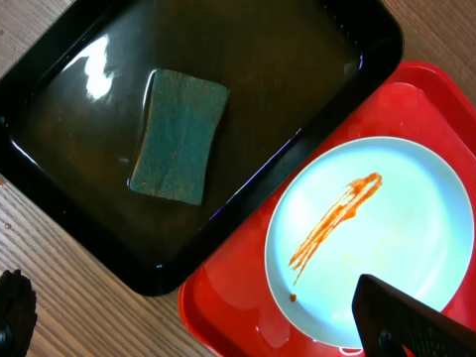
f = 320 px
**Question:** Suppose the tray at (418, 109) gets flicked horizontally so it crosses the whole picture before leaving. Does it go left or right?
**Answer:** Left.

**Question:** Scanning the photo from its right edge to its left, does the centre come before or after the tray at (418, 109)?
**Answer:** After.

